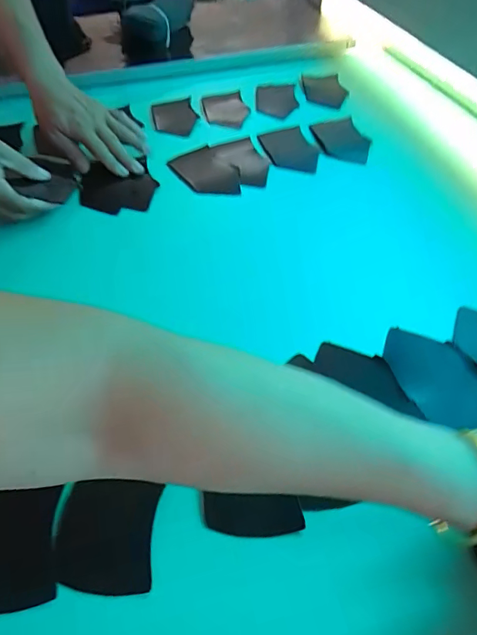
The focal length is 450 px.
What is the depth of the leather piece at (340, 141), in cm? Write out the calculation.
Endpoints: (315, 140), (371, 140)
Actual size ≈ 8.8 cm
Size in the image = 371 - 315 = 56 px
Depth = focal length · actual size / size in the image = 450 · 8.8 / 56 = 70.7 cm
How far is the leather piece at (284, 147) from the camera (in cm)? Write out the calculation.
Endpoints: (263, 150), (318, 150)
Actual size ≈ 8.4 cm
Size in the image = 318 - 263 = 55 px
Depth = focal length · actual size / size in the image = 450 · 8.4 / 55 = 68.7 cm
